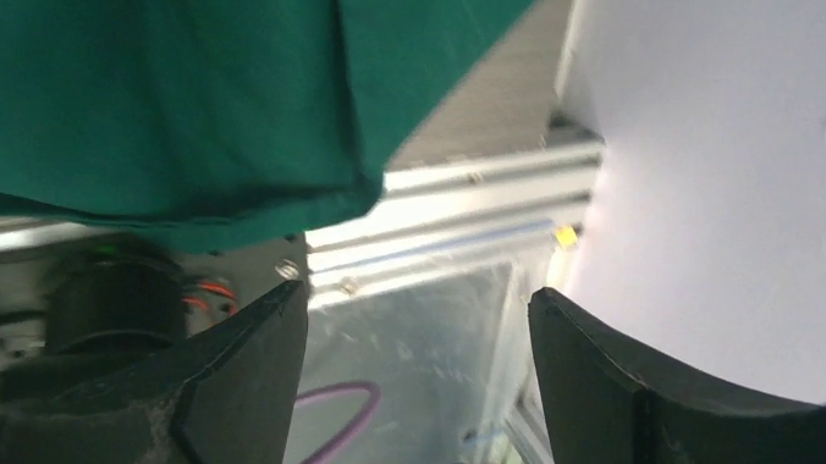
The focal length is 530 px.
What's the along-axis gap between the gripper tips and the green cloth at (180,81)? approx. 0.113 m
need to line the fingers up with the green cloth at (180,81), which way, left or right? left
